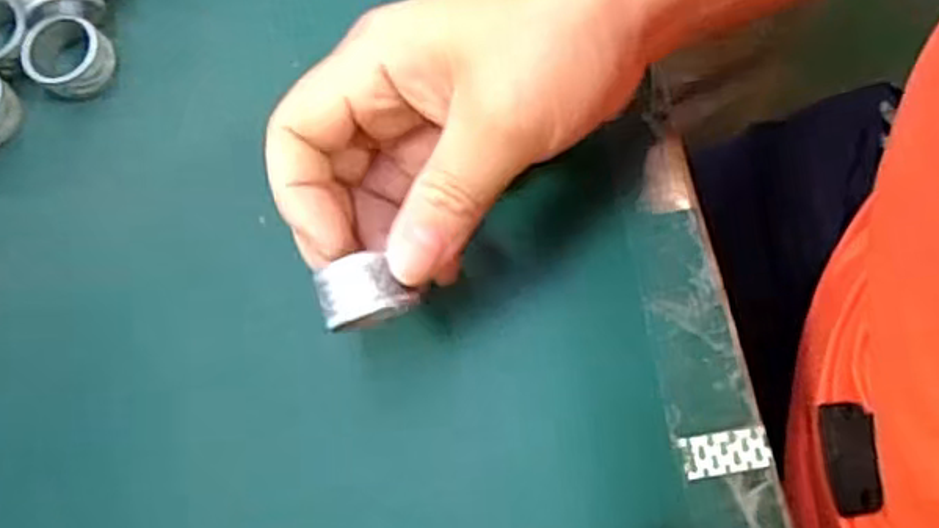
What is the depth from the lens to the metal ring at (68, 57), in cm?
34.3
